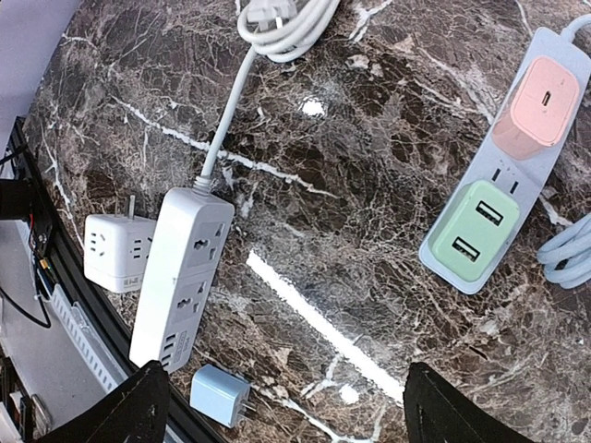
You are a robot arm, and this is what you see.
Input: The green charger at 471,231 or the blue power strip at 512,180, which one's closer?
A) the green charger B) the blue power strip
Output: A)
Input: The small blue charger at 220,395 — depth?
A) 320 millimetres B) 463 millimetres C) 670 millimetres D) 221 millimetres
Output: D)
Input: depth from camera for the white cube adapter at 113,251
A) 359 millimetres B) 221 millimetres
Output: B)
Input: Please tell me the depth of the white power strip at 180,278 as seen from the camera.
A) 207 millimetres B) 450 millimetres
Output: A)
